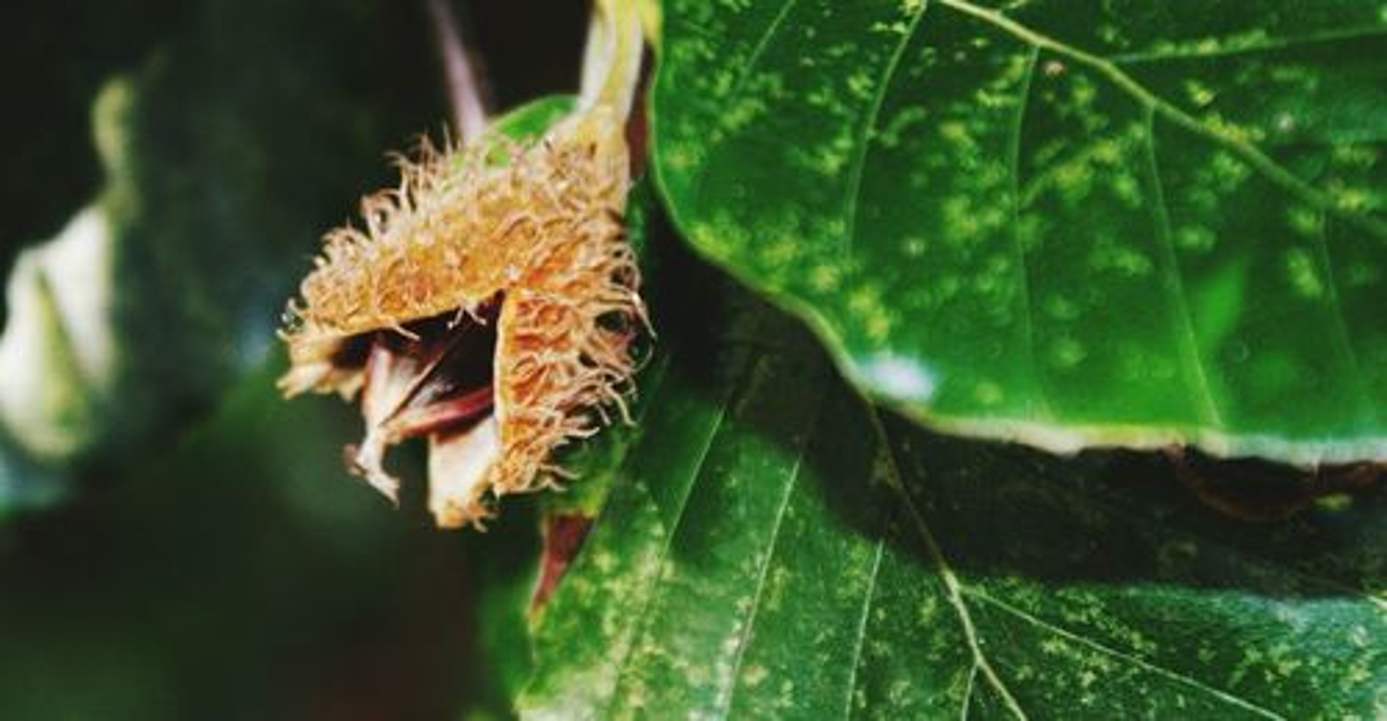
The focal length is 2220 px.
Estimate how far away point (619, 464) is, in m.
0.127
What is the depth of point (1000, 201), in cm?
10.0
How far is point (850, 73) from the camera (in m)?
0.104
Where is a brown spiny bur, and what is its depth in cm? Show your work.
Pixel: (481, 311)
Edge pixels: (375, 483), (608, 112)
Size in pixels = √((608 - 375)² + (483 - 112)²) = 438 px
True size ≈ 2.3 cm
Distance = focal length · true size / size in pixels = 2220 · 2.3 / 438 = 11.7 cm
